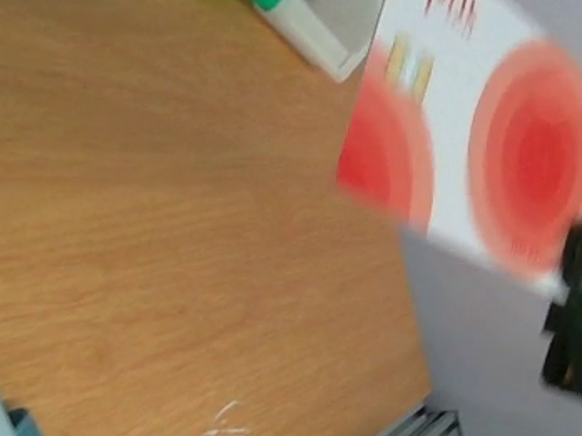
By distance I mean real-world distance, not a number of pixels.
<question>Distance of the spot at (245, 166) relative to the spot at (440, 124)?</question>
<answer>A straight line from the spot at (440, 124) to the spot at (245, 166) would be 39.3cm long.</answer>
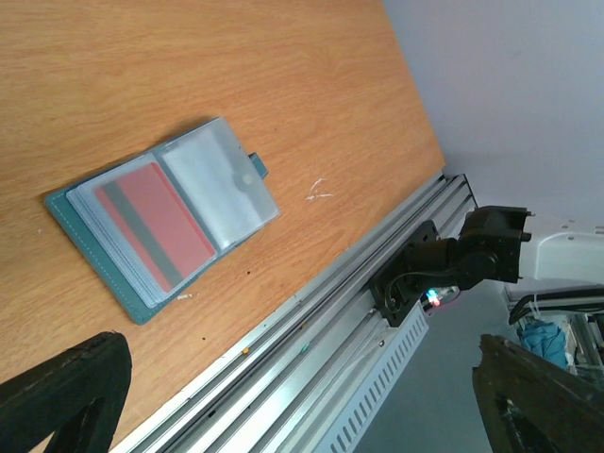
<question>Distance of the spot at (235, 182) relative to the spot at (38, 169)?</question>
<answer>A straight line from the spot at (38, 169) to the spot at (235, 182) would be 13.5cm long.</answer>
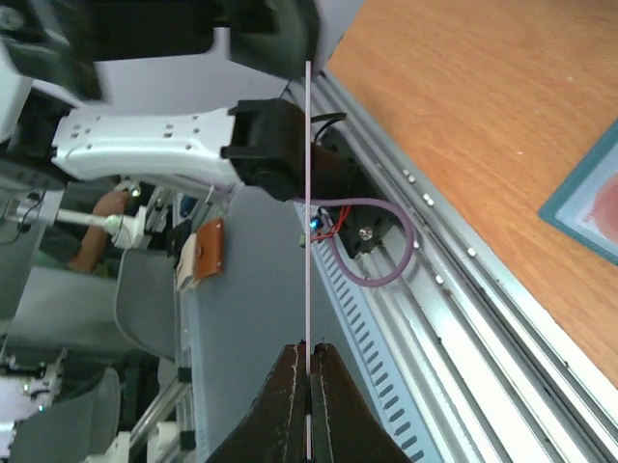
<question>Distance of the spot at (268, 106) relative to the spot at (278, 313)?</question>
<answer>A straight line from the spot at (278, 313) to the spot at (268, 106) would be 27.4cm long.</answer>
